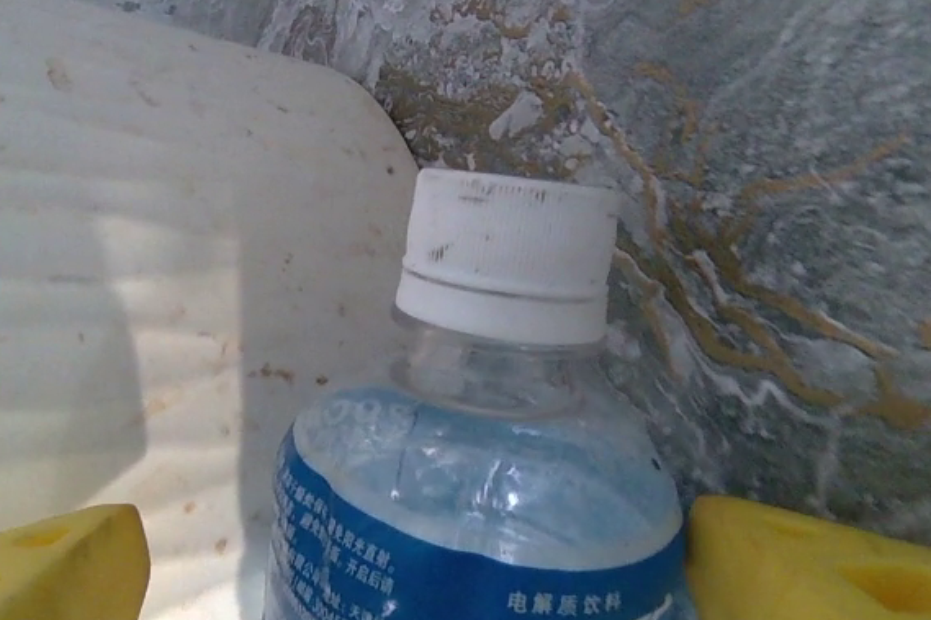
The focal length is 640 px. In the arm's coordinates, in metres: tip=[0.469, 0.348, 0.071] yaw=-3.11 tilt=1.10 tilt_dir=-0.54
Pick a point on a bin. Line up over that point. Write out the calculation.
Bin: at (66, 226)
Where the gripper would land: (416, 533)
Offset right in the picture: about -0.041 m
Offset up in the picture: about 0.048 m
Picture right, in the arm's axes = (cos(yaw), sin(yaw)) = (cos(-3.11), sin(-3.11)) = (-1.000, -0.032)
Picture up, in the arm's axes = (-sin(yaw), cos(yaw)) = (0.032, -1.000)
Move = offset right * picture right + offset up * picture up = -0.041 * (-1.000, -0.032) + 0.048 * (0.032, -1.000) = (0.043, -0.047) m
New position = tip + move = (0.469, 0.348) + (0.043, -0.047) = (0.512, 0.301) m
Distance to move = sqrt(0.043^2 + (-0.047)^2) = 0.064 m
Already lined up (within 0.02 m)? 0.064 >= 0.02, so no
